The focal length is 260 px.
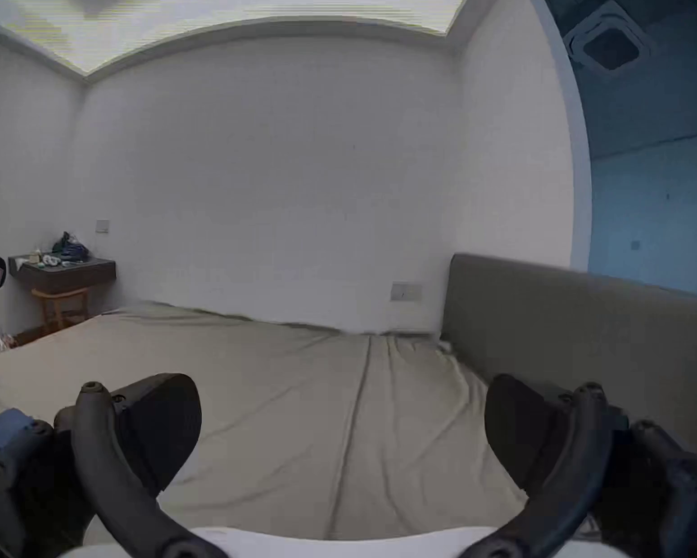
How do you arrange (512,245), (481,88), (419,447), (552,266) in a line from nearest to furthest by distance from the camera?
(419,447) → (552,266) → (512,245) → (481,88)

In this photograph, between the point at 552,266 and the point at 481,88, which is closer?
the point at 552,266

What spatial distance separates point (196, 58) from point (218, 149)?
32.93 inches

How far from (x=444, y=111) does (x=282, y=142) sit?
1.018 meters

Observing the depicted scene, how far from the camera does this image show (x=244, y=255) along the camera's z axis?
1.402 meters

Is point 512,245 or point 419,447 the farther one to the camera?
point 512,245

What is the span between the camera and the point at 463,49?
111.8 cm

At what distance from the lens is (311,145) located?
4.302 ft

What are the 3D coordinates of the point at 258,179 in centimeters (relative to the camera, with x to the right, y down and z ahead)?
(-51.9, -56.7, 133.3)

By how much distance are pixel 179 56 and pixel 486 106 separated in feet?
7.016

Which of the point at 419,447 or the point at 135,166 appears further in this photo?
the point at 135,166

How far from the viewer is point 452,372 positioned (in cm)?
104.0

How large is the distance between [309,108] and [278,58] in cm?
47.4

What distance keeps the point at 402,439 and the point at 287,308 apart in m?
1.014

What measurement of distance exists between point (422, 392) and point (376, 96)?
1.564 metres

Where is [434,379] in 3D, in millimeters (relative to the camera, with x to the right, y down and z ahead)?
(354, 422, 981)

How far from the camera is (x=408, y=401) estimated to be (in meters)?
0.831

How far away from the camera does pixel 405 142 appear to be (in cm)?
132.3

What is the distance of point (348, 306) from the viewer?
1474 millimetres

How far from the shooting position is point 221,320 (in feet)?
4.446

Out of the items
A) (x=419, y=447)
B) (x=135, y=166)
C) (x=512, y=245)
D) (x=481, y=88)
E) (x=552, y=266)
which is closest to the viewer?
(x=419, y=447)

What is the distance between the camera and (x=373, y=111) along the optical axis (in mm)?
1284

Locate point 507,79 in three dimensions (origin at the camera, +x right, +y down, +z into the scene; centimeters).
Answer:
(76.0, -90.5, 79.5)
